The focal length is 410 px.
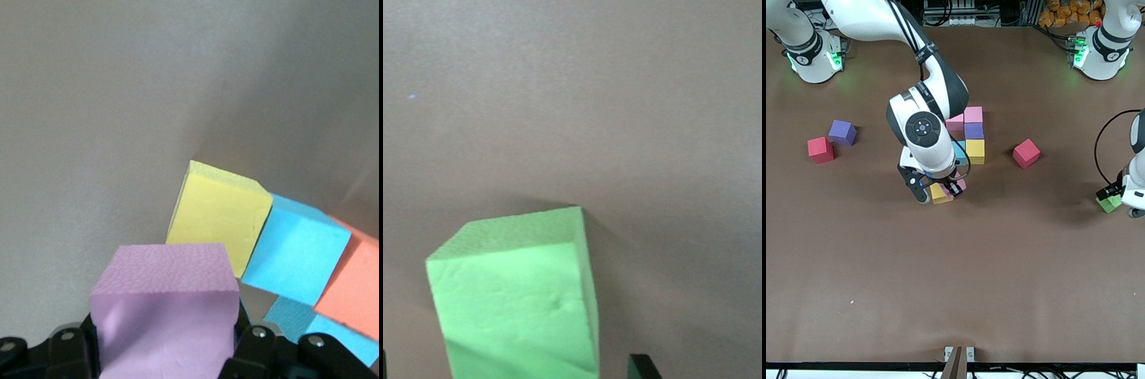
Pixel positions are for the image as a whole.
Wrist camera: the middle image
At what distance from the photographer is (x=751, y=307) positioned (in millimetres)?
214

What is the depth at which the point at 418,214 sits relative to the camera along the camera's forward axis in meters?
0.215

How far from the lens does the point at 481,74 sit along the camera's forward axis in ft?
0.663

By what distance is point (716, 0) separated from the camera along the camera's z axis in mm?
193

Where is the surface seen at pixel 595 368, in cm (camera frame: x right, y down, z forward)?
(0.9, 7.1, 16.0)

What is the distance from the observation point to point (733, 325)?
216mm

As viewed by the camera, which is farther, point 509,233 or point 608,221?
point 608,221

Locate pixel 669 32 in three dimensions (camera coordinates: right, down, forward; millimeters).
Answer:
(43, -71, 196)

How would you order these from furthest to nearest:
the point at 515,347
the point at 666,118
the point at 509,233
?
the point at 666,118
the point at 509,233
the point at 515,347

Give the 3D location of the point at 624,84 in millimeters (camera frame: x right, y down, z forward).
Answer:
(24, -49, 200)

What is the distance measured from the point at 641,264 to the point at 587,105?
0.276 feet

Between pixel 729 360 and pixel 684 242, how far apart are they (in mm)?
70

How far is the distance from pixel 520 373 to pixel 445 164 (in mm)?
110

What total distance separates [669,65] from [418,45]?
121mm

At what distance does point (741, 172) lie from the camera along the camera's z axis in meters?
0.204

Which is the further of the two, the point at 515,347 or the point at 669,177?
the point at 669,177

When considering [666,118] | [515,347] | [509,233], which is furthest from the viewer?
[666,118]

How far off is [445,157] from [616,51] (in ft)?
0.324

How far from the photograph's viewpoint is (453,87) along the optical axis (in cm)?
20.4

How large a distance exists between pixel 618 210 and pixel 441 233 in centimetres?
9.5

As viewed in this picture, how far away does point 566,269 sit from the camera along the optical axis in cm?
15.5

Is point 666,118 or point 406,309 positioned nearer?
point 666,118

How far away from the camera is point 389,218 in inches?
8.51
